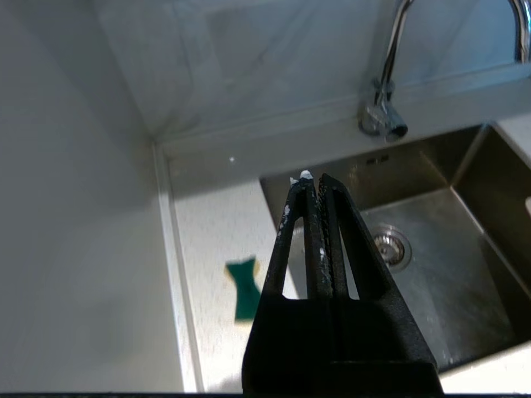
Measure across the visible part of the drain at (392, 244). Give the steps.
True span ≈ 11.1 cm
Edge pixels: (382, 223), (404, 267)
Span in the image = √((404 - 382)² + (267 - 223)²) = 49 px
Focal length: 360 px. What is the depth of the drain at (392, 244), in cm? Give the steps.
Depth = focal length × true span / span in the image = 360 × 11.1 / 49 = 81.6 cm
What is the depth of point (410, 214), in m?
0.851
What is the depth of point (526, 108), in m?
0.753
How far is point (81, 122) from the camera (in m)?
0.347
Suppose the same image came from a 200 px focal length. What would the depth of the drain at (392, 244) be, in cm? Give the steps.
Depth = focal length × true span / span in the image = 200 × 11.1 / 49 = 45.3 cm
